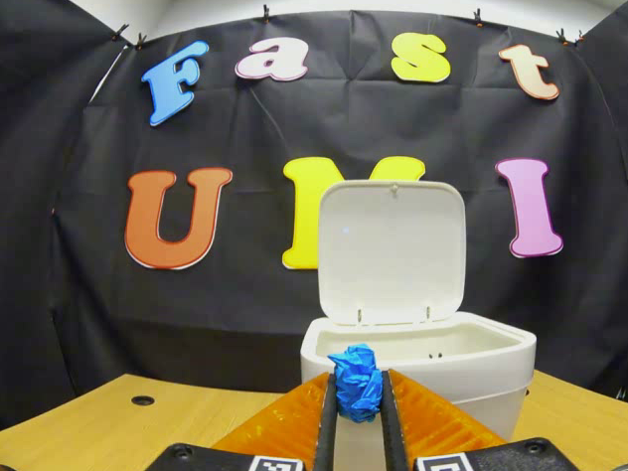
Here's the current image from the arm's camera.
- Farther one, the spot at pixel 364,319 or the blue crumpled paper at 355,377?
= spot at pixel 364,319
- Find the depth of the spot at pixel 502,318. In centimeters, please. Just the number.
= 66.8
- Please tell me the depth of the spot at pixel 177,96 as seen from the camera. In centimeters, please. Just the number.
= 82.2
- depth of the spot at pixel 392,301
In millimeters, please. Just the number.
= 388
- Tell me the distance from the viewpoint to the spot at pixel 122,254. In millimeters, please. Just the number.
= 722
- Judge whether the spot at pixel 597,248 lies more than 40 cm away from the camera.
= yes
